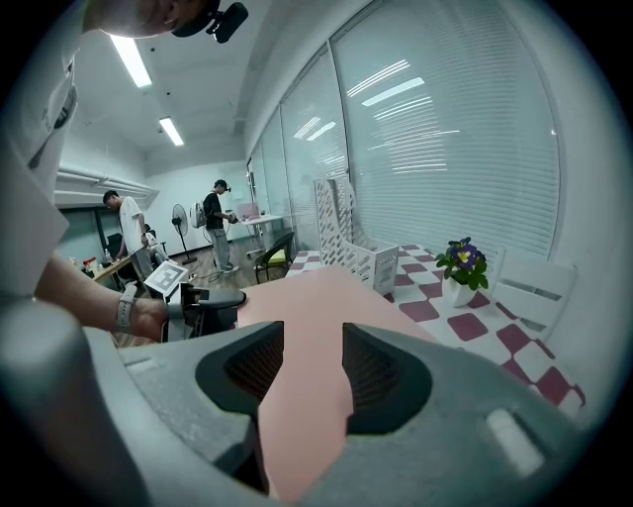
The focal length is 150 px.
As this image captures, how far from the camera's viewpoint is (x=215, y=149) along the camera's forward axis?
11.598 feet

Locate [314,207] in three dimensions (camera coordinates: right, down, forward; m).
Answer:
(0.010, -0.458, 1.498)

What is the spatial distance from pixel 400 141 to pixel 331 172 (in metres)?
0.595

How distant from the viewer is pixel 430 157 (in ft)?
1.668

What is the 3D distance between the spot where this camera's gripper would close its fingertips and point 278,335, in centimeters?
2.1

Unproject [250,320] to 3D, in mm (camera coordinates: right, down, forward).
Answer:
(-93, 102, 204)

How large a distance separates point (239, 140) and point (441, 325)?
5644 mm

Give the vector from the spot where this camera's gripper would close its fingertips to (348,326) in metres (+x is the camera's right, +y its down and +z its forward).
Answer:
(0.033, 0.002, -0.005)

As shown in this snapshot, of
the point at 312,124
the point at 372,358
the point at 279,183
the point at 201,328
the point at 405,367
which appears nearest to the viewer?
the point at 405,367

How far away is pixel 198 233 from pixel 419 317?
5382mm

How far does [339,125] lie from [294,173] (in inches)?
35.42

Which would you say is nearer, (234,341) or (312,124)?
(234,341)

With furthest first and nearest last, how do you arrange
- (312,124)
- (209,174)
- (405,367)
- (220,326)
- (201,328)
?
(209,174) > (312,124) > (220,326) > (201,328) > (405,367)

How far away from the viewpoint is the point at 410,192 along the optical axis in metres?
0.648

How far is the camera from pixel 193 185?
141.77 inches

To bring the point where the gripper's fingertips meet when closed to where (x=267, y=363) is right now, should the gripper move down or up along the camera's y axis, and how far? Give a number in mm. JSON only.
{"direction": "down", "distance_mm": 23}

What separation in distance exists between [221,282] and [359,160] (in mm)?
2524

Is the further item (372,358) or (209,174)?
(209,174)

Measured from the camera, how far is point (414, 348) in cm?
6.0

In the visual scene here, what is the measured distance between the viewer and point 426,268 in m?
0.449

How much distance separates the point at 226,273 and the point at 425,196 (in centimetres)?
292.3

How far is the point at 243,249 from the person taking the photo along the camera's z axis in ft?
12.434

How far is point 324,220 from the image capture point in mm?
459

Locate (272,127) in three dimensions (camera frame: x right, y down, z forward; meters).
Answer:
(-0.640, -1.971, 1.917)

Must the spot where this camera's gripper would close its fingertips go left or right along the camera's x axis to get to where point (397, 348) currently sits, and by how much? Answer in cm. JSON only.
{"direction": "right", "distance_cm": 5.1}

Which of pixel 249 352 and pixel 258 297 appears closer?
pixel 249 352

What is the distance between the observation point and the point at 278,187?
7.339 feet
